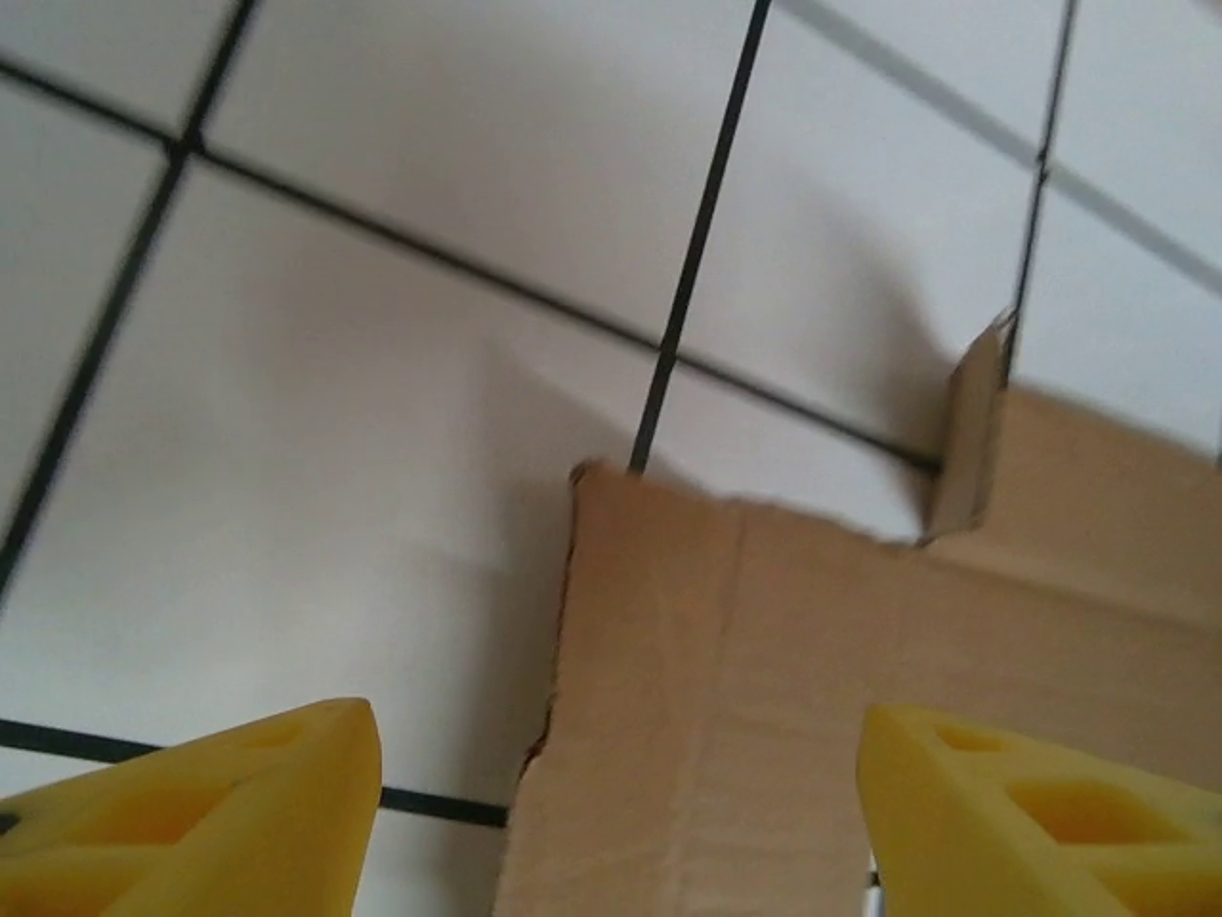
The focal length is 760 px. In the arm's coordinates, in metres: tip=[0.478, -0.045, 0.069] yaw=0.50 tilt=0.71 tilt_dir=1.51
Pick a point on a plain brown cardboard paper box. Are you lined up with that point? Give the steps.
Plain brown cardboard paper box: pixel (732, 631)
Where the gripper would land if it went straight down: (491, 673)
Error right in the picture: about 0.054 m
Error up in the picture: about 0.007 m
Picture right, in the arm's axes = (cos(yaw), sin(yaw)) = (cos(0.50), sin(0.50)) = (0.878, 0.479)
Picture up, in the arm's axes = (-sin(yaw), cos(yaw)) = (-0.479, 0.878)
Move = error right * picture right + error up * picture up = 0.054 * (0.878, 0.479) + 0.007 * (-0.479, 0.878) = (0.044, 0.032) m
Target = tip + move = (0.478, -0.045) + (0.044, 0.032) = (0.522, -0.013) m
Distance to move = sqrt(0.044^2 + 0.032^2) = 0.054 m
Lined up (within 0.02 m)? 0.054 >= 0.02, so no
